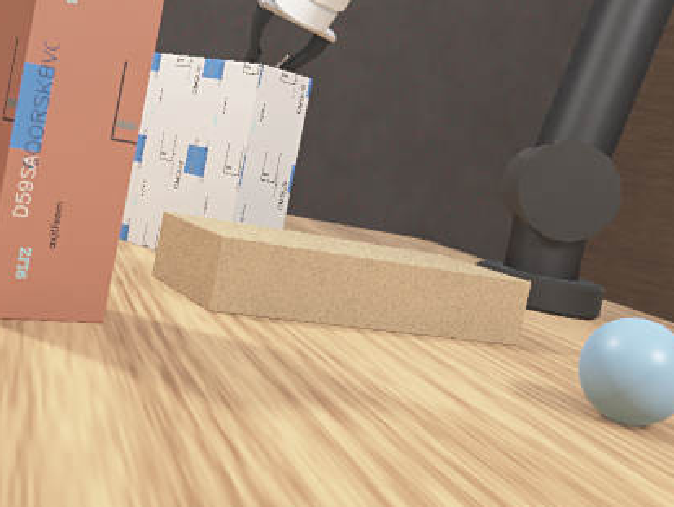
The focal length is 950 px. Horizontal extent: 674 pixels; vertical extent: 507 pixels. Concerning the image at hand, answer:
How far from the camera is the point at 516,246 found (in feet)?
3.385

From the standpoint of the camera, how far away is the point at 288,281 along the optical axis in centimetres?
62.5

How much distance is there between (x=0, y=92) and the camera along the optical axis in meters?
0.455

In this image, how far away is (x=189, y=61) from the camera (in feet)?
2.718

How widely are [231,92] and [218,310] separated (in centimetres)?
25.6

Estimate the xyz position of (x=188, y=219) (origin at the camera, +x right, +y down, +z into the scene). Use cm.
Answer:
(-10.4, -2.4, 66.2)

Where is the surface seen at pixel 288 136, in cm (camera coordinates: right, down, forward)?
(-4.1, -10.1, 81.6)

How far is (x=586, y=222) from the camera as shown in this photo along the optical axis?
0.994m

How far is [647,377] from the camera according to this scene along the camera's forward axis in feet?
1.654

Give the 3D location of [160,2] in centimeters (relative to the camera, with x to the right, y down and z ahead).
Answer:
(-9.1, -13.0, 48.2)

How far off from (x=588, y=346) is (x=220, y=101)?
15.74 inches

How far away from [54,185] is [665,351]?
0.320m

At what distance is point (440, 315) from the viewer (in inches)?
27.20

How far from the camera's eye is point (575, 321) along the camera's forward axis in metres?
0.976

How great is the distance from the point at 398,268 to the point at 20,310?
0.284 metres

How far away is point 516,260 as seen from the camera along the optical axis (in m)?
1.030
